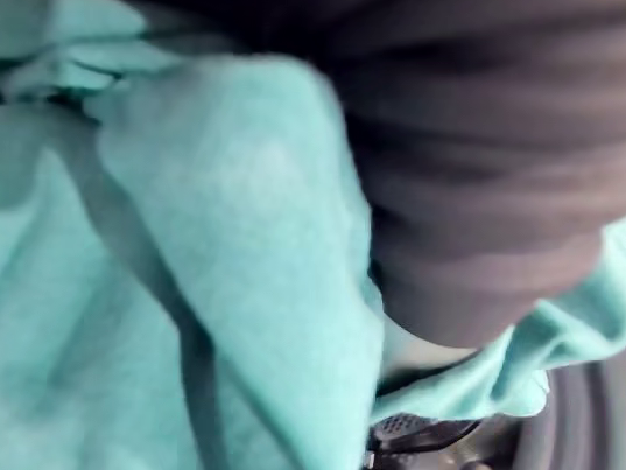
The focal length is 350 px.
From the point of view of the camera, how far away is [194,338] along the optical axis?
0.064m

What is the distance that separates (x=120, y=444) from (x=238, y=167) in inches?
2.02

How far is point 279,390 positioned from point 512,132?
5.9cm

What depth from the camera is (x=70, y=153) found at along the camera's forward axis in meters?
0.061

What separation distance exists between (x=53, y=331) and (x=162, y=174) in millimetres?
34

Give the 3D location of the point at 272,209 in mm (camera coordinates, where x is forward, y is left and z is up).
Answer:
(55, 6, 4)

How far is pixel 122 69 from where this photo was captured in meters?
0.063

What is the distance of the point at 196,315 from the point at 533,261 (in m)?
0.065

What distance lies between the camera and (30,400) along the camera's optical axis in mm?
57

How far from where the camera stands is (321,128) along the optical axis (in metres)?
0.058

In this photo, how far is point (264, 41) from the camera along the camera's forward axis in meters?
0.068

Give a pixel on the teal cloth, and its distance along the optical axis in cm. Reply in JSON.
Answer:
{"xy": [169, 301], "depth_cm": 6.3}

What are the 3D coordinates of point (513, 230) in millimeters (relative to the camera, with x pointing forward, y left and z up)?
(64, -37, 1)

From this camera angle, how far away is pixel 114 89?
2.44 inches

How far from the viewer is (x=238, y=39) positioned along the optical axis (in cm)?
6.8
